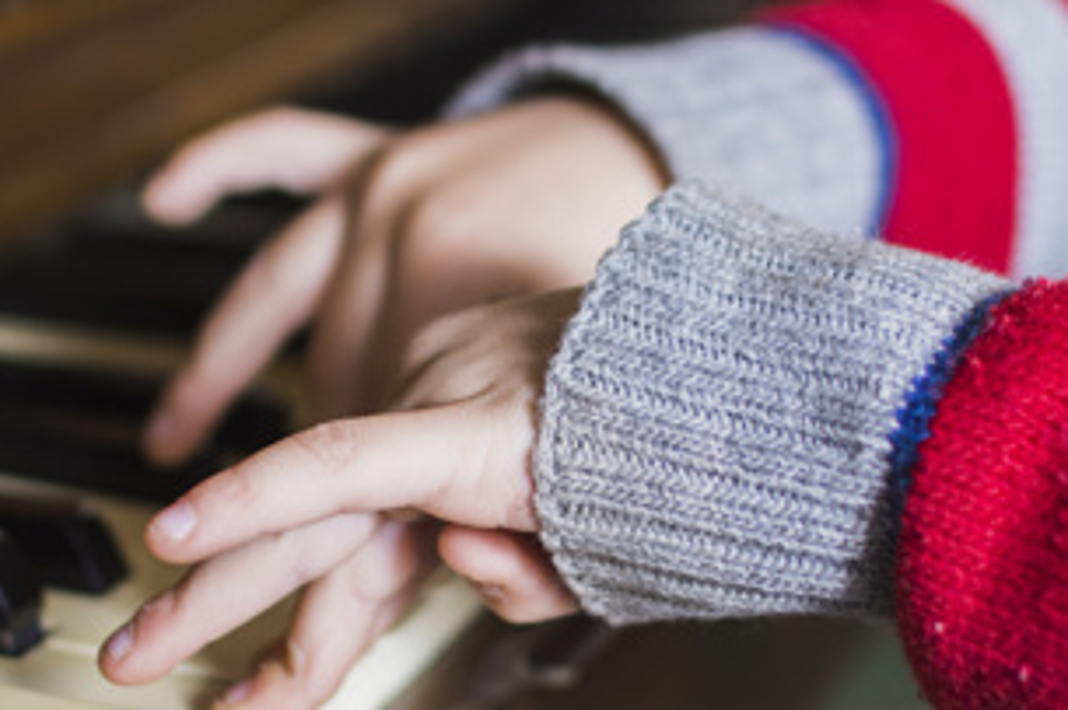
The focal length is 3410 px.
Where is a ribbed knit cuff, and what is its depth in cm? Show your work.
Pixel: (737, 414)
Endpoints: (604, 613), (852, 243)
Span in the image = sqrt((852 - 604)^2 + (613 - 243)^2) = 445 px
True span: about 6.1 cm
Depth = focal length * true span / span in the image = 3410 * 6.1 / 445 = 46.7 cm
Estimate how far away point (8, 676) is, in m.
0.472
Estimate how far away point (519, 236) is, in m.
0.544
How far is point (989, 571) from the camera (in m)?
0.452
